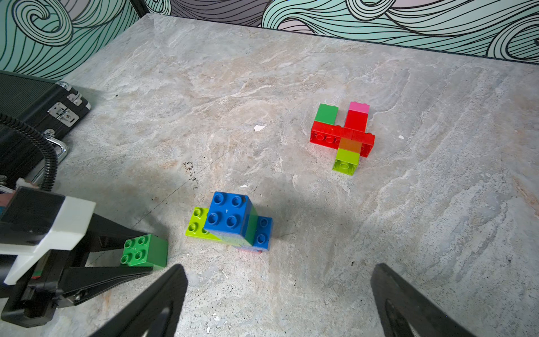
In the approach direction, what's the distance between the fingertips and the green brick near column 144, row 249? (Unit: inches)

~4.1 inches

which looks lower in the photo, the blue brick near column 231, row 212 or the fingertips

the fingertips

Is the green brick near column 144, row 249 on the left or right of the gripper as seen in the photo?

left

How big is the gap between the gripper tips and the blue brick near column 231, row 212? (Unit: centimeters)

~7.9 centimeters

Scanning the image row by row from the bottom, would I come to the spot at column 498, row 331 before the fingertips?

yes

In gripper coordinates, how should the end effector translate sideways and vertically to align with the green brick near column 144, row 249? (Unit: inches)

6.4 inches to the left, then 4.1 inches down

